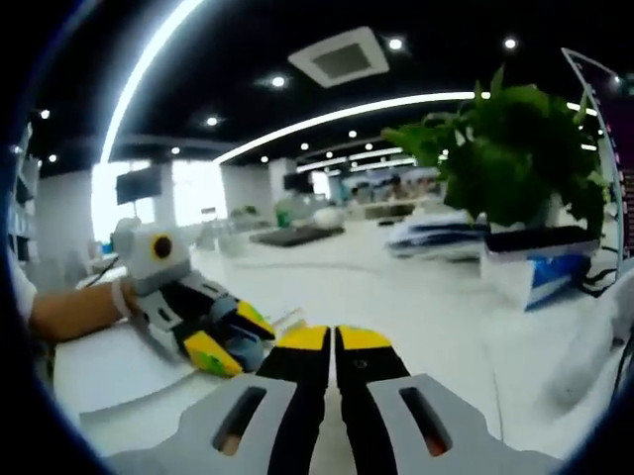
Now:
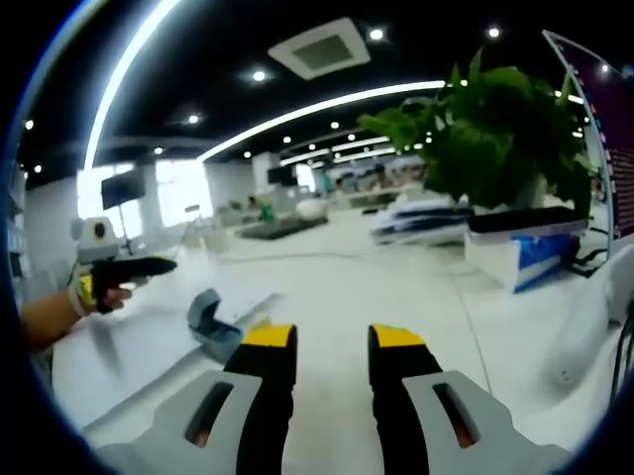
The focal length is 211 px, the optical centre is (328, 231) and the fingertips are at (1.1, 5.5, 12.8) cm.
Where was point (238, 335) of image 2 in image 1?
[255, 343]
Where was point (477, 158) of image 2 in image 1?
[497, 176]
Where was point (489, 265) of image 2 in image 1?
[504, 283]
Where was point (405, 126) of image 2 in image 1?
[427, 141]
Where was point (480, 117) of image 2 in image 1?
[501, 134]
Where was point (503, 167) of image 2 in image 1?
[521, 186]
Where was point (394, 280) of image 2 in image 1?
[411, 295]
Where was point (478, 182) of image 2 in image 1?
[497, 201]
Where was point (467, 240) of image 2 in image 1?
[483, 258]
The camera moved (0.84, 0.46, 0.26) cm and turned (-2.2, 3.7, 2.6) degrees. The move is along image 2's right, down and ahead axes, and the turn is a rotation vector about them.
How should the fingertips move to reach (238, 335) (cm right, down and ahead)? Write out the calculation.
Same point in image 1: (255, 343)
Lens distortion: too large to triangulate
Estimated depth: about 13.6 cm
Right of the camera: about -6.8 cm
Down from the camera: about 7.9 cm
From the fingertips = (right, down, depth) - fingertips = (-6.8, 7.9, 13.6) - (1.1, 5.5, 12.8) = (-7.9, 2.4, 0.8) cm
If I closed now, would that point be between the fingertips? no
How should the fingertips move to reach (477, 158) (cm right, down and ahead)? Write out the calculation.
Same point in image 1: (497, 176)
Lens distortion: too large to triangulate
Estimated depth: about 16.3 cm
Right of the camera: about 15.0 cm
Down from the camera: about -7.3 cm
From the fingertips = (right, down, depth) - fingertips = (15.0, -7.3, 16.3) - (1.1, 5.5, 12.8) = (13.9, -12.8, 3.5) cm
If I closed now, would that point be between the fingertips? no
